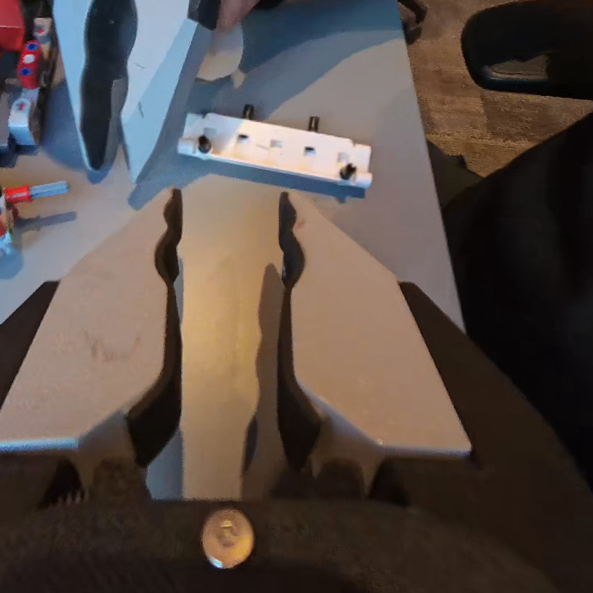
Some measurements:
(1) What is the distance between the camera and the white beam at (275, 152) (cm)? Tell me briefly.
Solution: 19.7 cm.
(2) Guess how far pixel (34, 547) is from the lens. (Unit: cm) Tell me briefly.
Solution: Roughly 5.0 cm.
(3) does pixel (185, 235) sit further than 7 cm away from the lens
Solution: Yes.
(4) Is pixel (395, 320) at a shallower depth than pixel (499, 210)?
Solution: Yes.
(5) Find the distance between the white beam at (275, 152) and pixel (147, 247). (Unit: cm) Tell me briefly.
Solution: About 11.6 cm.
(6) Next, the distance between pixel (499, 210) and pixel (34, 547). (Unit: cm) Tell me briefly.
Solution: Around 23.8 cm.
